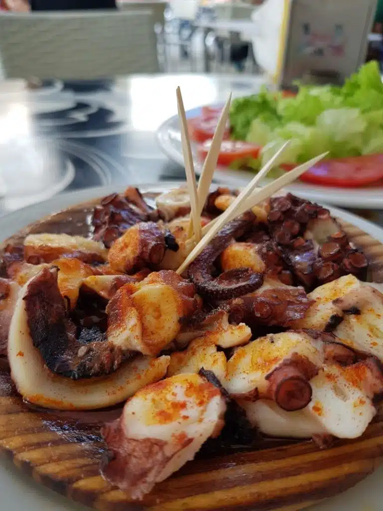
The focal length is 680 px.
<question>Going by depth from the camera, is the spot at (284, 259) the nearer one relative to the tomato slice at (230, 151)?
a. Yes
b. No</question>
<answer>a</answer>
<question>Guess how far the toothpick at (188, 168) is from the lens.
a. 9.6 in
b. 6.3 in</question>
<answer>a</answer>
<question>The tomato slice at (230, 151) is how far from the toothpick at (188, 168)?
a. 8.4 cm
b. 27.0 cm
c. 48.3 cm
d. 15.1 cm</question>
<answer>d</answer>
